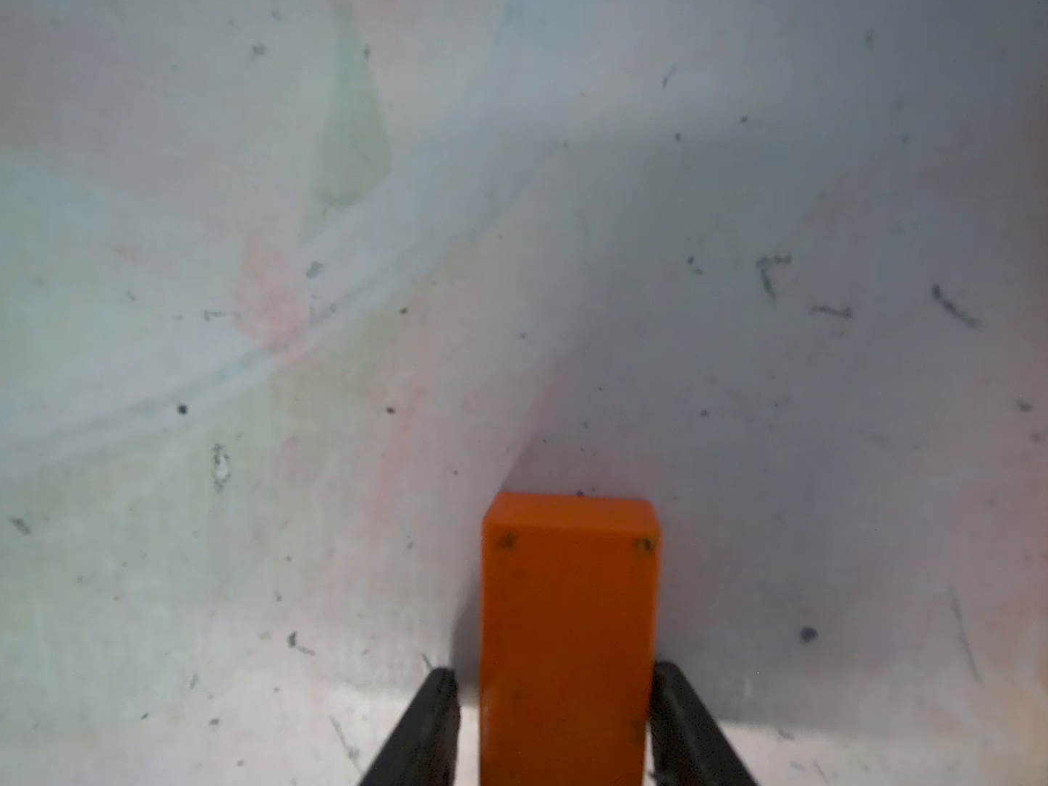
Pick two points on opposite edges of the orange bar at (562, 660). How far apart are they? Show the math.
True span ≈ 2.8 cm
Edges: (481, 659), (652, 663)
Apparent span = √((652 - 481)² + (663 - 659)²) = 171 px
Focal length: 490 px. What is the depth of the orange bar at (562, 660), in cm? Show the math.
Distance = focal length · true span / apparent span = 490 · 2.8 / 171 = 8.0 cm
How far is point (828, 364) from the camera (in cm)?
8.5
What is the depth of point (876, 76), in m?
0.078
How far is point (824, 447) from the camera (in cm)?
8.7
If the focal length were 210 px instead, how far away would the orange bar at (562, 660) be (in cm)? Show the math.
Distance = focal length · true span / apparent span = 210 · 2.8 / 171 = 3.4 cm
